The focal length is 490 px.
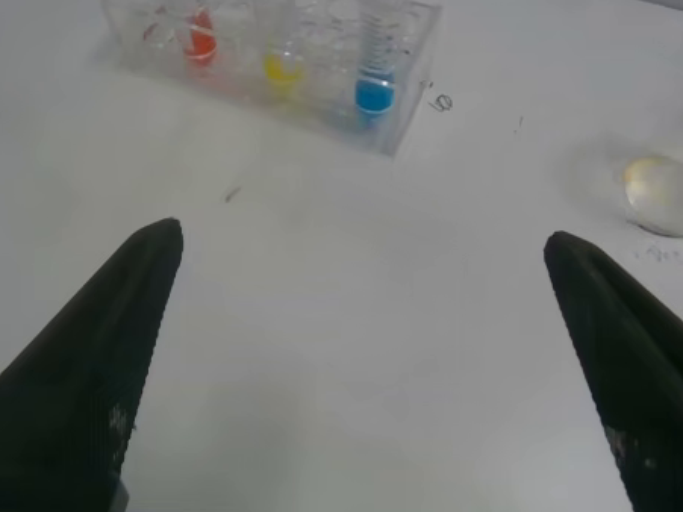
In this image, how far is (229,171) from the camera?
1.218 feet

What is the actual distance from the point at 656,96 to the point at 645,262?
16.0 cm

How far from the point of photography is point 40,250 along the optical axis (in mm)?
338

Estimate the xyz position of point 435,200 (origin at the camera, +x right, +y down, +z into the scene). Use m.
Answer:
(0.068, -0.040, 0.365)

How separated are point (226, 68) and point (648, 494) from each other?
0.398m

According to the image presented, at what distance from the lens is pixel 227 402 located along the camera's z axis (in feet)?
0.975

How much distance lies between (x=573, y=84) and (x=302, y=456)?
1.197ft

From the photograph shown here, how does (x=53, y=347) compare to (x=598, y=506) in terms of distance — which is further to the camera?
(x=598, y=506)

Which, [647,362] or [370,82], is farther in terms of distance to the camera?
[370,82]

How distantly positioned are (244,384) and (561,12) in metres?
0.427

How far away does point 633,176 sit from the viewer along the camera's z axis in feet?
1.236

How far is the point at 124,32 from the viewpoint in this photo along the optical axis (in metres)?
0.412

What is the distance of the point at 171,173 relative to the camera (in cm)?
36.9

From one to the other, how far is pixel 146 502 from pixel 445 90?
368 mm

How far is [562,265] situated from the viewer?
0.110 meters

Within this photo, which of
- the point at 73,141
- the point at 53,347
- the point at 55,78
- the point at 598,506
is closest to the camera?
the point at 53,347

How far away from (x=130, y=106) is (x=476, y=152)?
281 mm

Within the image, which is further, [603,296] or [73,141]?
[73,141]

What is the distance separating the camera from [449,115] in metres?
0.400

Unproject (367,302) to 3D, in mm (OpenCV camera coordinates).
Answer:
(17, 31, 328)

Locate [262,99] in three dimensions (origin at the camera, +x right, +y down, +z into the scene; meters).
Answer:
(-0.065, -0.128, 0.403)

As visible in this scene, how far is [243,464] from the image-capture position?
0.926 feet

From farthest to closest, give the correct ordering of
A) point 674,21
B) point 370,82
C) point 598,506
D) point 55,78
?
point 674,21 → point 55,78 → point 370,82 → point 598,506
